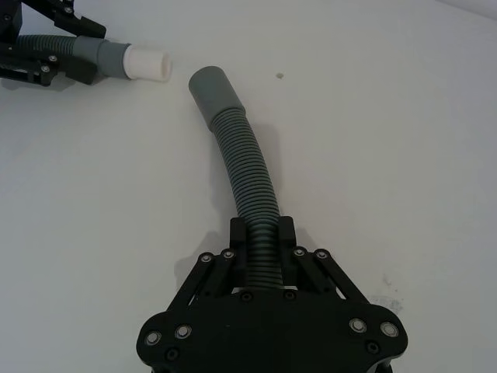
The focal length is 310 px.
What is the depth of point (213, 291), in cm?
13.3
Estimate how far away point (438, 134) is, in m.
0.205
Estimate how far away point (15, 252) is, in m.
0.179
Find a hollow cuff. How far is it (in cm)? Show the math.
Pixel: (210, 91)
Edge pixels: (197, 105), (231, 87)
Size in the image = √((231 − 197)² + (105 − 87)²) = 38 px
Physical size ≈ 2.5 cm
Distance from the camera = focal length × physical size / size in the image = 310 × 2.5 / 38 = 20.4 cm
